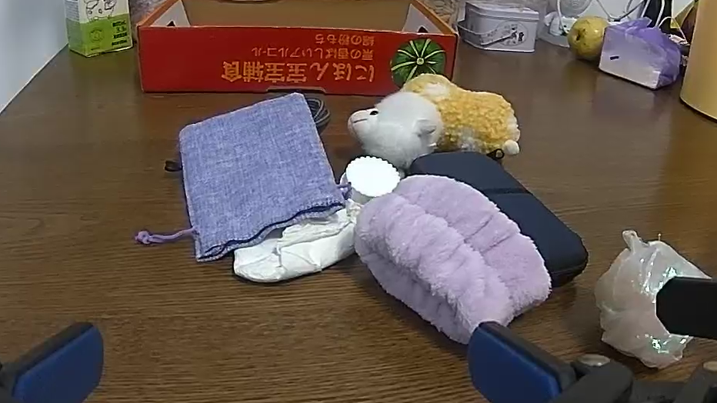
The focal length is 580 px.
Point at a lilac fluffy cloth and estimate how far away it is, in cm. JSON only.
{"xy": [452, 262], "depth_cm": 25.3}
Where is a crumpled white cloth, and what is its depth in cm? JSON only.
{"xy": [291, 254], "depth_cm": 30.4}
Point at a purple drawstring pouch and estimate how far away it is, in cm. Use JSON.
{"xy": [252, 174], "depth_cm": 37.2}
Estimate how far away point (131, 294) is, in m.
0.291
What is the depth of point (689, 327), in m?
0.145
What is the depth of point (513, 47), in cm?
79.1
